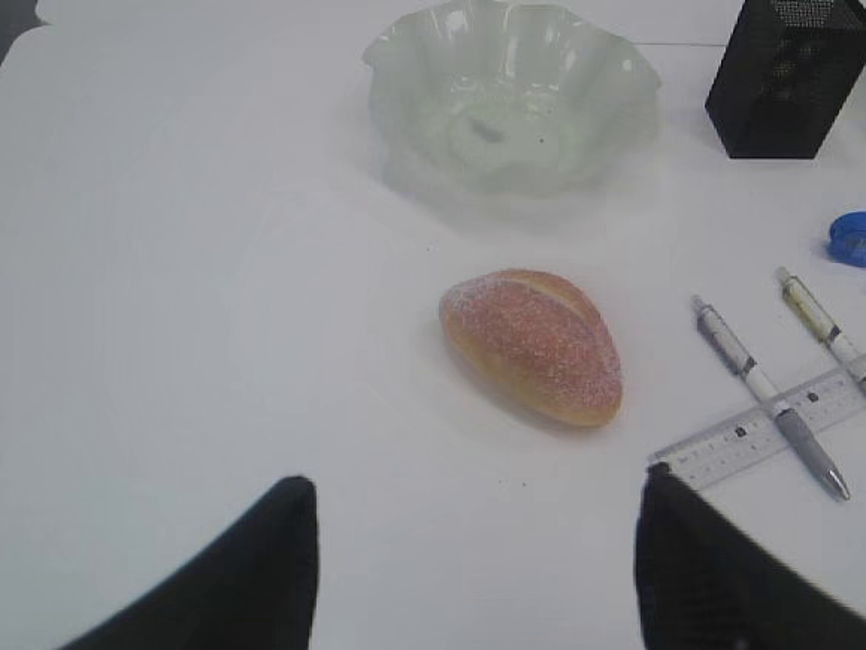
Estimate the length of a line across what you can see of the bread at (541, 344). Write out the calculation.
Actual size ~ 10.9 cm
Edges: (457, 284), (620, 400)
Apparent size = sqrt((620 - 457)**2 + (400 - 284)**2) = 200 px
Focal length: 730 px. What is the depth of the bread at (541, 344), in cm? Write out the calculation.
Depth = focal length * actual size / apparent size = 730 * 10.9 / 200 = 39.8 cm
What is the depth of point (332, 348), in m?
0.431
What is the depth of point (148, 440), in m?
0.387
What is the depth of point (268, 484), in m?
0.376
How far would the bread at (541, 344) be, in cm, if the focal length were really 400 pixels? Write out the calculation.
Depth = focal length * actual size / apparent size = 400 * 10.9 / 200 = 21.8 cm
